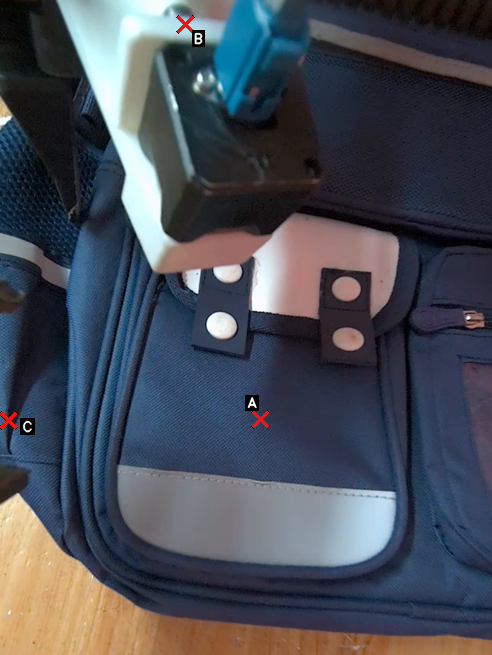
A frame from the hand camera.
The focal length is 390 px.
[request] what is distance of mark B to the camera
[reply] The camera is separated from mark B by 9.6 centimeters.
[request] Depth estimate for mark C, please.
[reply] In this image, the depth of mark C is roughly 15.2 centimeters.
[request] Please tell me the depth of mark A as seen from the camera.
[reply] The photo places mark A at a depth of 16.4 centimeters.
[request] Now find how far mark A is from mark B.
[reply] The estimated distance from mark A to mark B is 12.7 centimeters.
